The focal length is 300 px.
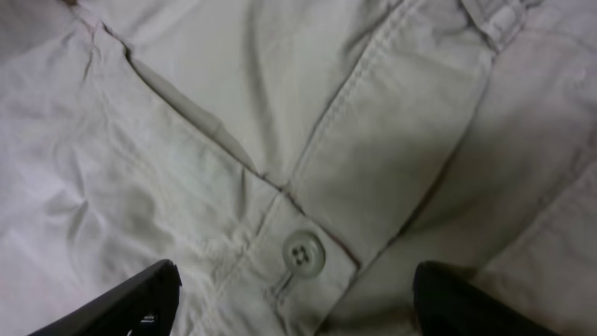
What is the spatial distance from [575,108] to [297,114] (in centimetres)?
9.2

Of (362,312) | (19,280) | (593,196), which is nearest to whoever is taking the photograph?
(593,196)

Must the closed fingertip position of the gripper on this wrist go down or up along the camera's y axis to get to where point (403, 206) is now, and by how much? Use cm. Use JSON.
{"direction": "up", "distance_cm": 2.1}

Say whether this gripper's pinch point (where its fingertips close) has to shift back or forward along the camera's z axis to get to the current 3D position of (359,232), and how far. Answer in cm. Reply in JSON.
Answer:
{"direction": "forward", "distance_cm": 1.8}

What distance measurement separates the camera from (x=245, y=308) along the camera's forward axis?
0.132 m

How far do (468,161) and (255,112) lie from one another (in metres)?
0.087

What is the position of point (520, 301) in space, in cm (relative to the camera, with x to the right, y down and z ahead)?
(6.8, 4.0, 9.0)

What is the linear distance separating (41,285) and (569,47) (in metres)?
0.294

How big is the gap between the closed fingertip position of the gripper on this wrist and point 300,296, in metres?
0.032

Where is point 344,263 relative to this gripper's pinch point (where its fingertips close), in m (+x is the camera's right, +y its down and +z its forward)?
(0.019, 0.002, 0.020)

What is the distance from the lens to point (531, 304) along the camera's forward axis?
0.089 metres

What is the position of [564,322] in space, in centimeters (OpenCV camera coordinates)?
(7.6, 4.4, 8.5)

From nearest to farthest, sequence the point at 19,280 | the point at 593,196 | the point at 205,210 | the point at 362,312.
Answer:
the point at 593,196 → the point at 362,312 → the point at 205,210 → the point at 19,280

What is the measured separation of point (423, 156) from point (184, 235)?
0.114 meters

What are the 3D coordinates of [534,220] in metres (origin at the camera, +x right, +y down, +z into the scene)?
(0.072, 0.016, 0.091)

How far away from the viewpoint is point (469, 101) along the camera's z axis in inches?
3.97

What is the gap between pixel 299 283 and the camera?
0.122 meters

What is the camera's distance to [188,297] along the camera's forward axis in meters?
0.144

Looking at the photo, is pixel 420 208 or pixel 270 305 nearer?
pixel 420 208

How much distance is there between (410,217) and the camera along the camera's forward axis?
0.105 m

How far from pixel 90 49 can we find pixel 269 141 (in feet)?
0.471

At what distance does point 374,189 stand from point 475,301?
52 millimetres

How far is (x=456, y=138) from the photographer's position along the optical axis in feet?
0.334

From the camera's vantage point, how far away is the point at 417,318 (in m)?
0.101

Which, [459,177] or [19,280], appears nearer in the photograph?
[459,177]

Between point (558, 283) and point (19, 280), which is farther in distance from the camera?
point (19, 280)

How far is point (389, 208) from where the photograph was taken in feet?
0.357
